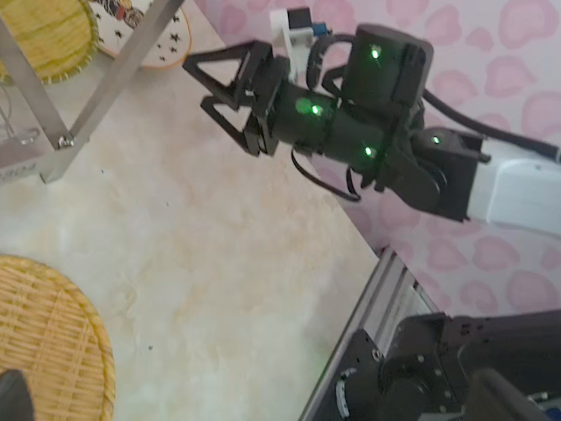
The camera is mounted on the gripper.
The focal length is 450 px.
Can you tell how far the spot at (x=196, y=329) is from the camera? 48cm or so.
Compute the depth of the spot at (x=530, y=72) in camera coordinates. Somewhere near 65cm.
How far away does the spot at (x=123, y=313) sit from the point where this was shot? The camera is 43cm from the spot at (x=123, y=313).
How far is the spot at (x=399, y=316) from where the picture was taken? About 75cm from the camera.
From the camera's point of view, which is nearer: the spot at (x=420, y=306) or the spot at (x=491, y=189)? The spot at (x=491, y=189) sits closer.
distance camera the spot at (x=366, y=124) 42cm from the camera.
